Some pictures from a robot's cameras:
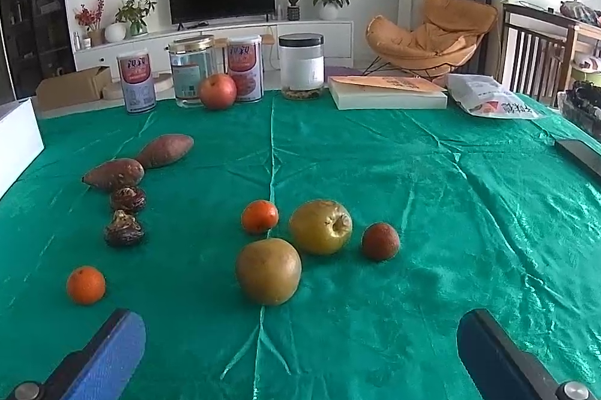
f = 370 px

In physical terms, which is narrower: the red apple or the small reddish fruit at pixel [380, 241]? The small reddish fruit
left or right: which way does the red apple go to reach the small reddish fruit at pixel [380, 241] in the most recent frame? Right
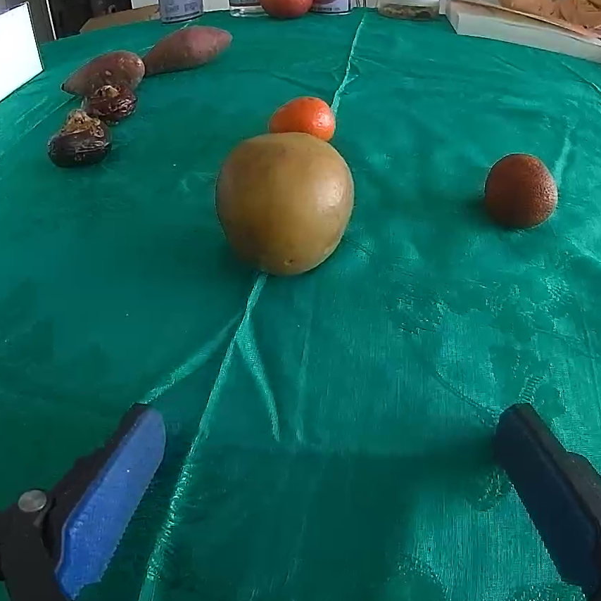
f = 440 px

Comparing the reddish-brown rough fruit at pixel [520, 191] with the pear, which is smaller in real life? The reddish-brown rough fruit
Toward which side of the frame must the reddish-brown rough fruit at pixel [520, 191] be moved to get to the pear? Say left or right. Left
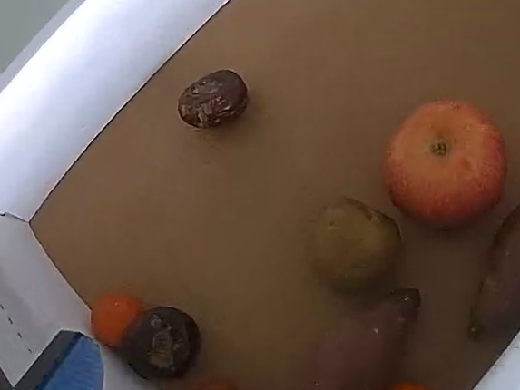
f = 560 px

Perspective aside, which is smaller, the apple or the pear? The pear
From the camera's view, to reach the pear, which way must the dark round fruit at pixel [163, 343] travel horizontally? Right
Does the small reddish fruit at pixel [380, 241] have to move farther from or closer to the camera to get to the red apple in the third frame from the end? Farther
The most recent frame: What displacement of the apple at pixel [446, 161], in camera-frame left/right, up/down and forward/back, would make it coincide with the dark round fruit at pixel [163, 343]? Left 15.9 centimeters, down 10.5 centimeters, forward 1.7 centimeters
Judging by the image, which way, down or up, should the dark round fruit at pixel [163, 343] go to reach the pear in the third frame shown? Up
